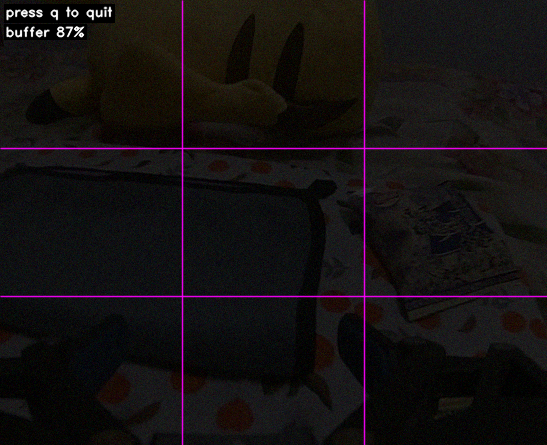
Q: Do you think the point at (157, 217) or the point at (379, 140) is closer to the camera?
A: the point at (157, 217)
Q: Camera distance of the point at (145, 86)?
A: 15.4 in
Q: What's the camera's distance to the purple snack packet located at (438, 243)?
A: 11.1 in
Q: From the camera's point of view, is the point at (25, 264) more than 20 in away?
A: nope
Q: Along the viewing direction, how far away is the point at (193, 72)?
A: 15.5 in
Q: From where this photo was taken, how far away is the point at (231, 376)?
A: 8.5 in
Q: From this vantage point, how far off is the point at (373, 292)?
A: 11.0 in
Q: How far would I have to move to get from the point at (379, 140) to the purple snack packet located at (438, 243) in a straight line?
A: 10.3 in
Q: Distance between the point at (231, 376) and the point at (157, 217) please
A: 5.8 in
